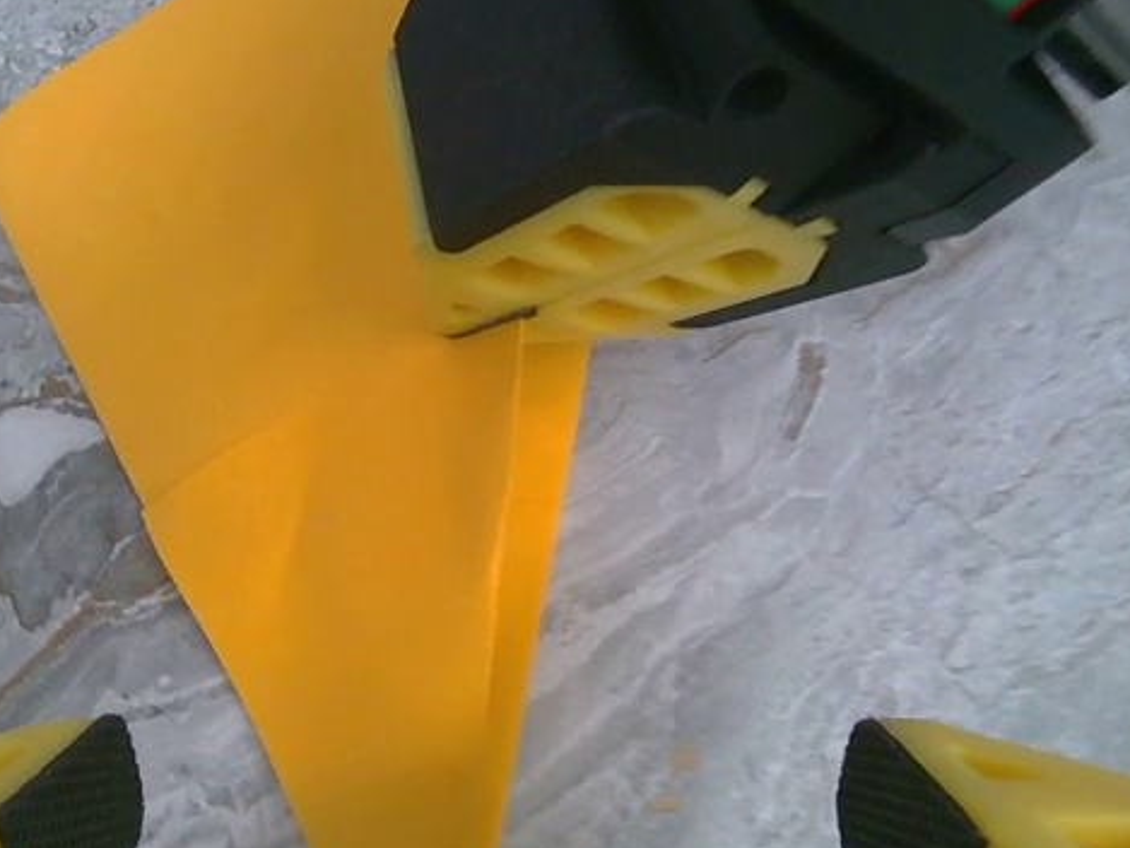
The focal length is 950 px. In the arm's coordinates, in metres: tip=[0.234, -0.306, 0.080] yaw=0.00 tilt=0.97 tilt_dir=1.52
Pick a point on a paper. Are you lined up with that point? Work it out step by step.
Paper: at (292, 468)
Where the gripper would land if lowered vertically: (461, 838)
Offset right in the picture ≈ -0.031 m
Offset up in the picture ≈ 0.060 m
Picture right, in the arm's axes = (cos(yaw), sin(yaw)) = (cos(0.00), sin(0.00)) = (1.000, 0.000)
Picture up, in the arm's axes = (-sin(yaw), cos(yaw)) = (0.000, 1.000)
Move = offset right × picture right + offset up × picture up = -0.031 × (1.000, 0.000) + 0.060 × (0.000, 1.000) = (-0.031, 0.060) m
New position = tip + move = (0.234, -0.306) + (-0.031, 0.060) = (0.203, -0.246) m
Length of the move = √((-0.031)² + 0.060²) = 0.068 m
Lined up (within 0.02 m)? 0.068 ≥ 0.02, so no
